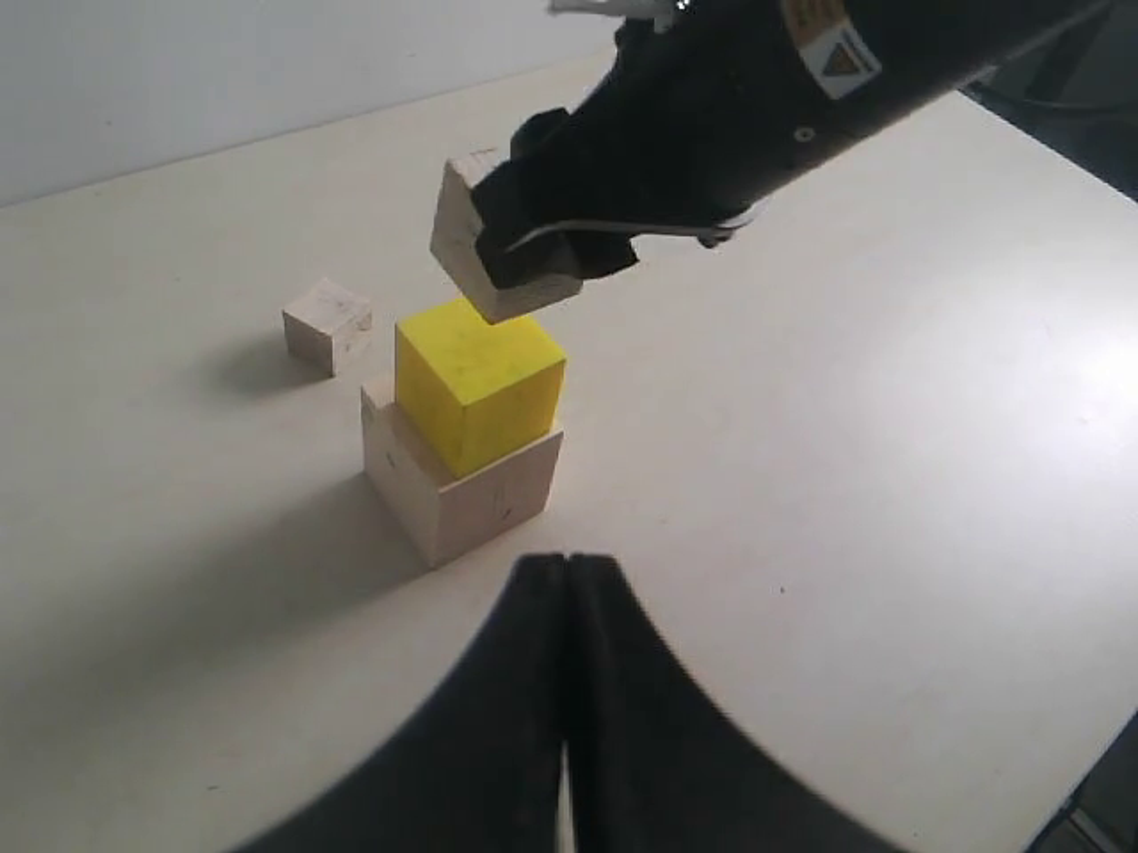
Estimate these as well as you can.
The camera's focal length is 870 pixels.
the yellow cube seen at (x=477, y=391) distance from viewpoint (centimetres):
40.0
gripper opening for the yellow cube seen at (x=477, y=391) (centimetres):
8.6
